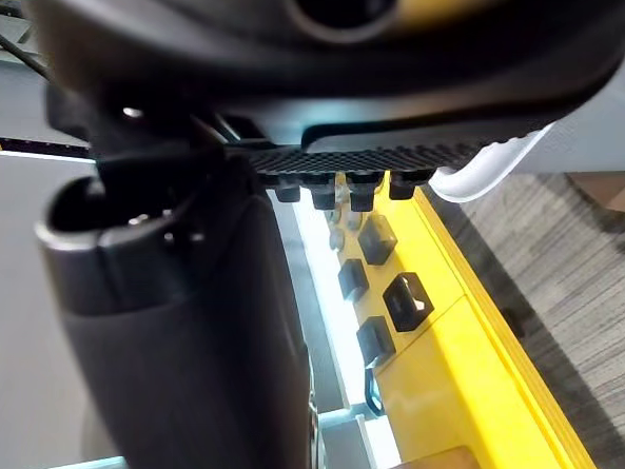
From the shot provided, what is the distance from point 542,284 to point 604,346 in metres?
0.164

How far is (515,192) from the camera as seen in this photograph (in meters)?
0.797

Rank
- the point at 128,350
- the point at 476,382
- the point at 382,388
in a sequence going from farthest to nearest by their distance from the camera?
the point at 382,388 → the point at 476,382 → the point at 128,350

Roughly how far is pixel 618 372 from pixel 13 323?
55.75 inches

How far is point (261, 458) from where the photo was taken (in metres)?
0.052

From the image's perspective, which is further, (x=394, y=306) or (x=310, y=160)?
(x=394, y=306)

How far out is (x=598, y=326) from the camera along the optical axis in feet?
2.062

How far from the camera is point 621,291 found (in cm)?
59.8

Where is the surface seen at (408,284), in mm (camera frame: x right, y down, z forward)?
(231, 120, 757)

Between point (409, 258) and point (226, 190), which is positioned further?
point (409, 258)

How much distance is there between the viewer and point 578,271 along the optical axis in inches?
26.26

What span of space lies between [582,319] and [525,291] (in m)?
0.127

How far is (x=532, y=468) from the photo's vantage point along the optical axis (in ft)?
1.656

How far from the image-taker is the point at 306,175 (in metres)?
0.110

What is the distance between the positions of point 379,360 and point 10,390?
95.1 cm

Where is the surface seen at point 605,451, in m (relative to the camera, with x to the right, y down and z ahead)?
(0.582, 0.431, 0.599)

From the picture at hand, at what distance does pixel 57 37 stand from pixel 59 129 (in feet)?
0.075

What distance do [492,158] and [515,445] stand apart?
1.767 feet

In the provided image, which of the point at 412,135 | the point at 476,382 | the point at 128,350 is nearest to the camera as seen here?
the point at 128,350

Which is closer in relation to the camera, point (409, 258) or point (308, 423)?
point (308, 423)

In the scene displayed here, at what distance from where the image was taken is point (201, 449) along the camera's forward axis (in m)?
0.044

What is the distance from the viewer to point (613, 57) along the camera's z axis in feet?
0.161

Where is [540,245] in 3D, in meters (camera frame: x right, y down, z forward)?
(0.534, 0.025, 0.740)
